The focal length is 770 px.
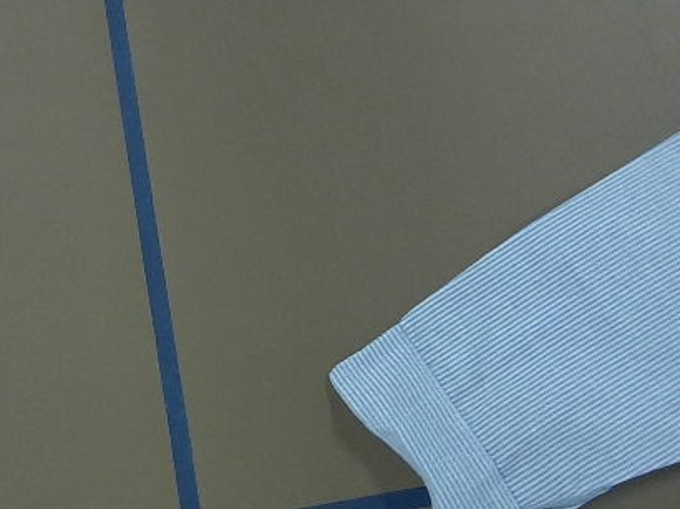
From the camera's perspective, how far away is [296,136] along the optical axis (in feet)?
1.362

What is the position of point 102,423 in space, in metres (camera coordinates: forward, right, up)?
(0.380, -0.120, -0.086)

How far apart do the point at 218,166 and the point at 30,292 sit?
11.9 cm

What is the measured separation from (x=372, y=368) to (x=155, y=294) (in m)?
0.119

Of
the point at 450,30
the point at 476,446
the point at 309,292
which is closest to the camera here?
the point at 476,446

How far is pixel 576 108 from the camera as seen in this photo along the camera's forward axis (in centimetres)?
42.0

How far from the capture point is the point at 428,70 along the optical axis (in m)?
0.424

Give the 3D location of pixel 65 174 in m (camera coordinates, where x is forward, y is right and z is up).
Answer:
(0.409, -0.147, 0.043)

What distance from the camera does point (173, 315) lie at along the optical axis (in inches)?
15.47

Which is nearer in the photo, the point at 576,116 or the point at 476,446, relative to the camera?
the point at 476,446

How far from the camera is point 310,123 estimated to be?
417 mm

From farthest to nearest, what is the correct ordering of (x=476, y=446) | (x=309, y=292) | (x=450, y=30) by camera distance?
1. (x=450, y=30)
2. (x=309, y=292)
3. (x=476, y=446)

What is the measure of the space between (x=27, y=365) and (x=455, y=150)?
249 mm

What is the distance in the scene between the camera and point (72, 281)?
1.300ft

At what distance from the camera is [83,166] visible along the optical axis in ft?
1.346

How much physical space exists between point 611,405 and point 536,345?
45 millimetres

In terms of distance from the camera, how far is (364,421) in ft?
1.212

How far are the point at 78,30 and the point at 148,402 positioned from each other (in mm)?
210

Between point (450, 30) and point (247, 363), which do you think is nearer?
point (247, 363)

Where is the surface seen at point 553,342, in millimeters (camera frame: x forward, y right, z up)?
(391, 106, -44)

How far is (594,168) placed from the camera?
412mm

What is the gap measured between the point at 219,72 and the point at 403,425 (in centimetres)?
21.2

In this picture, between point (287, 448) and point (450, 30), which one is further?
point (450, 30)
